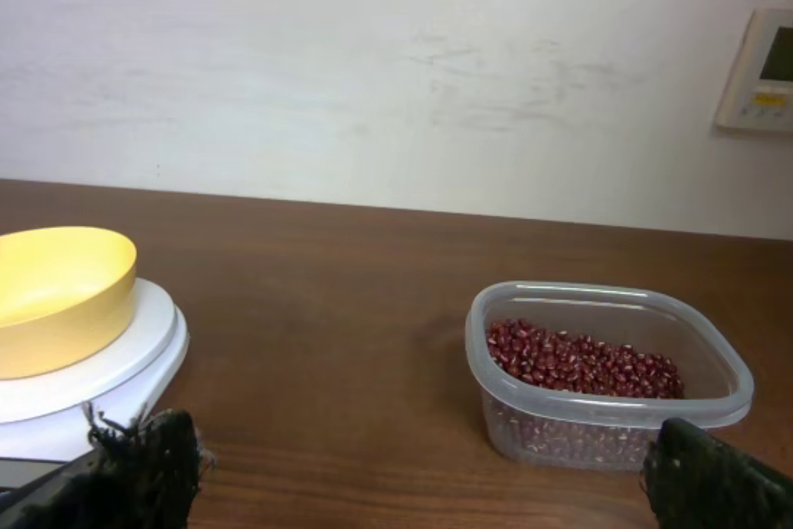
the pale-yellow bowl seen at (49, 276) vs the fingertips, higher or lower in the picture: higher
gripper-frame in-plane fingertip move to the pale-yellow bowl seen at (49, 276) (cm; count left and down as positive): [27, 7]
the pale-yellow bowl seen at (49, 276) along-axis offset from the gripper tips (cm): 22
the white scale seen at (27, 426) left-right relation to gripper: left
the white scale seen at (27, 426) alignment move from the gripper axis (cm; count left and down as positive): [22, 12]
